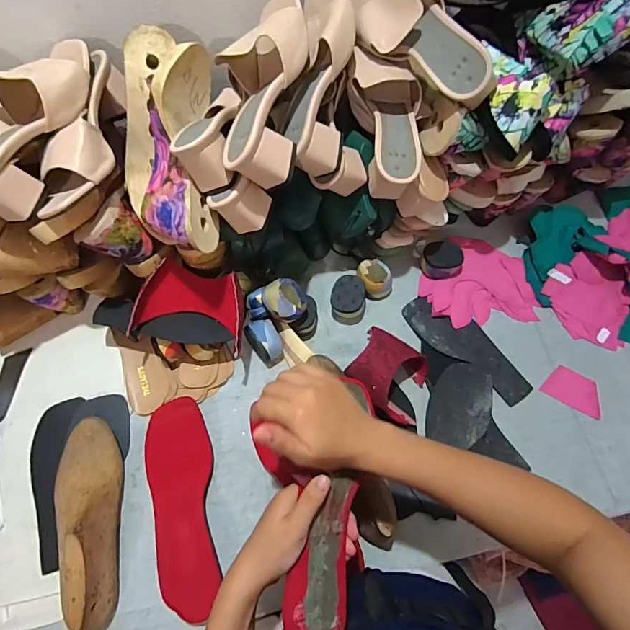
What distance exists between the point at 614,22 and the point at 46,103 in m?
0.624

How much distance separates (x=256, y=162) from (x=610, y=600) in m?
0.465

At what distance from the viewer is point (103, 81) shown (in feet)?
1.636

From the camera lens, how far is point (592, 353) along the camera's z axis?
0.615 meters

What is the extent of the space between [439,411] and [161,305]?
1.358ft

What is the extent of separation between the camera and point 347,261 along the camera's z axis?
681 mm

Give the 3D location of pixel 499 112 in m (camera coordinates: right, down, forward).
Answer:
(0.221, -0.243, 0.495)

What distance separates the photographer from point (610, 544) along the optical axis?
1.005 ft

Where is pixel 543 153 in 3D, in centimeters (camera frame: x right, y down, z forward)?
(30.9, -21.8, 55.5)

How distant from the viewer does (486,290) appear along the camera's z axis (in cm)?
65.5

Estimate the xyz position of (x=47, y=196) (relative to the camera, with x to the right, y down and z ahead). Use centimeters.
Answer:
(-30.7, -13.5, 46.2)

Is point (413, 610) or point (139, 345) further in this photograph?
point (139, 345)

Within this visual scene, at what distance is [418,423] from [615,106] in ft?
1.587

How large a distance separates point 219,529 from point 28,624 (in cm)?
23.5

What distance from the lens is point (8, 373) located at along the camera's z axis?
1.958 ft

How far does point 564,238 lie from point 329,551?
591mm

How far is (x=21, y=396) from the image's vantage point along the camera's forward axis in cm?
58.5

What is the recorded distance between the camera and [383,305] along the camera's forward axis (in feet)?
2.157

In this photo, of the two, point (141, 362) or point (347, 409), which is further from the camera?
point (141, 362)

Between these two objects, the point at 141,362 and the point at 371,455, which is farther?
the point at 141,362

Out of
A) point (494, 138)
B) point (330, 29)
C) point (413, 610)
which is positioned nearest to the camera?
point (413, 610)

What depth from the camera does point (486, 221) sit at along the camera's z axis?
701 mm

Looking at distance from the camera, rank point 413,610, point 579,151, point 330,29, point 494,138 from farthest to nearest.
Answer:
point 579,151 → point 494,138 → point 330,29 → point 413,610
